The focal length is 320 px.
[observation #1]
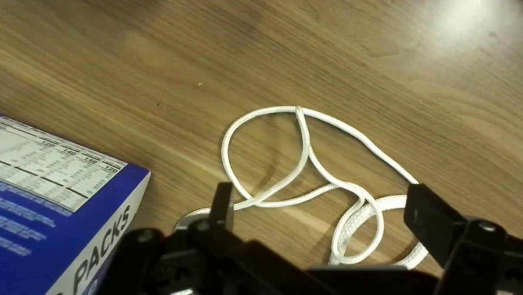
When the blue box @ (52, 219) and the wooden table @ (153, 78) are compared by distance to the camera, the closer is the blue box.
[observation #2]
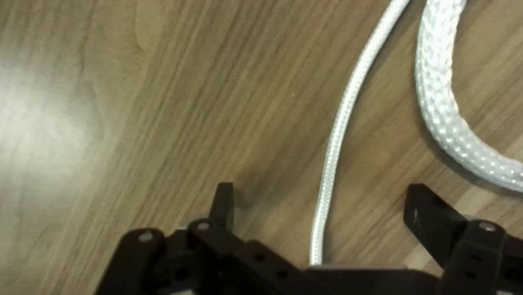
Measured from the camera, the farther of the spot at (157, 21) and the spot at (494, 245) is the spot at (157, 21).
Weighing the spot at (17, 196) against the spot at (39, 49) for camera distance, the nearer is the spot at (39, 49).
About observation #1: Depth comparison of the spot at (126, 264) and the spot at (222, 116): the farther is the spot at (222, 116).
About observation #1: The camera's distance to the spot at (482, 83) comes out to 12.3 inches.
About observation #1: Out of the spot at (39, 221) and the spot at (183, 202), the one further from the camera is the spot at (183, 202).
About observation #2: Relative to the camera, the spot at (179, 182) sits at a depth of 6.4 inches.
